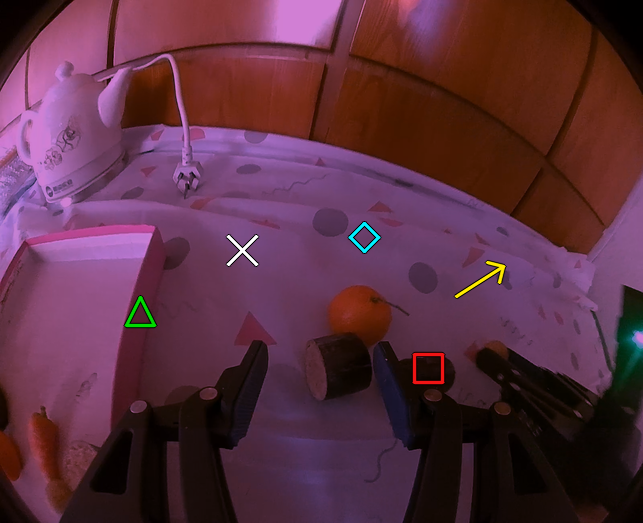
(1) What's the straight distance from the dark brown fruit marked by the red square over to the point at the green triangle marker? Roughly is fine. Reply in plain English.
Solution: Around 169 mm, point to point.
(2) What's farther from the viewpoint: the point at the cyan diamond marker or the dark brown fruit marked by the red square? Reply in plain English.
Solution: The point at the cyan diamond marker is more distant.
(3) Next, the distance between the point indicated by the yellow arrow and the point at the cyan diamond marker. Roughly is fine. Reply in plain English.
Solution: It's about 192 mm.
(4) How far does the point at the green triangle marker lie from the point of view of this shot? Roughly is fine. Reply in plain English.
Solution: The depth is 117 mm.
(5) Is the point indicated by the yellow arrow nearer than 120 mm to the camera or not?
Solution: No
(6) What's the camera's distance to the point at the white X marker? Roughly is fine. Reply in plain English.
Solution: Close to 181 mm.
